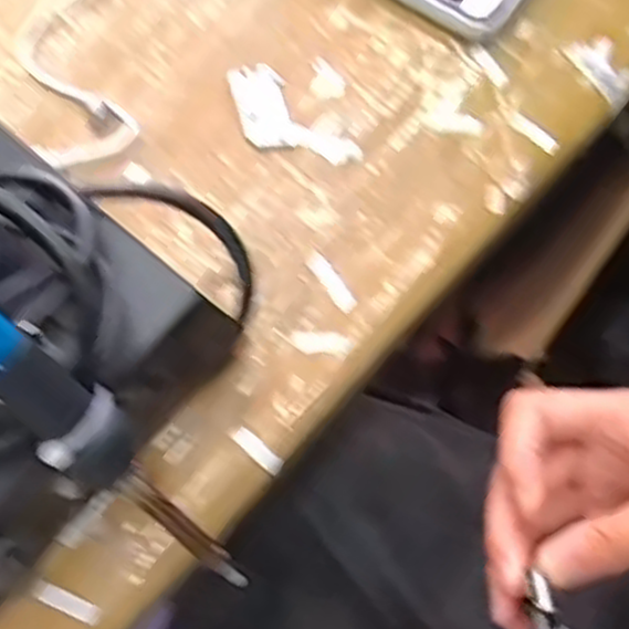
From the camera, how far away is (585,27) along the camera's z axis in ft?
1.182

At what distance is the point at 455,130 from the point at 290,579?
287mm

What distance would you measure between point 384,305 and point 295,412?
0.171ft

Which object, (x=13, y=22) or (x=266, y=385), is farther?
(x=13, y=22)

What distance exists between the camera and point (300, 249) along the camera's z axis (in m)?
0.326

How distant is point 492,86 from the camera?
348 mm

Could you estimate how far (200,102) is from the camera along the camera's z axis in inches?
13.60

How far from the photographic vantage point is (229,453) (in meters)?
0.302

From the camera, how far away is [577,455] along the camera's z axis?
31.2 centimetres

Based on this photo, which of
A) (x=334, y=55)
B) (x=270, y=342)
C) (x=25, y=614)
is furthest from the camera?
(x=334, y=55)

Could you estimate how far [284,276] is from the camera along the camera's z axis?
1.060 ft

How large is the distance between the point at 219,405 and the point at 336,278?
6.5 cm

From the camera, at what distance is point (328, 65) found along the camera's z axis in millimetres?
350

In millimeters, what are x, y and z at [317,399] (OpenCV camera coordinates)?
(1, 31, 310)

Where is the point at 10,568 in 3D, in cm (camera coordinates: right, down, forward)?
(-9.4, 7.8, 26.0)

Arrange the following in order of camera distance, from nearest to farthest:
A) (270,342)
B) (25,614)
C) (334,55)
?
(25,614)
(270,342)
(334,55)

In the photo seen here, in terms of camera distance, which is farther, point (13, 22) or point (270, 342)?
point (13, 22)

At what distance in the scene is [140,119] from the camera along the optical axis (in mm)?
343

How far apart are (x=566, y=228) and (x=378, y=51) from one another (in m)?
0.479

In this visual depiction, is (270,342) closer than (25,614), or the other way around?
(25,614)

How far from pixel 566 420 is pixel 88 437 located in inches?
6.49

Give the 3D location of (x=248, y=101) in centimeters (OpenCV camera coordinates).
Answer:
(-2.7, -8.5, 34.0)

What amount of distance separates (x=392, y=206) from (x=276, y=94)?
66mm
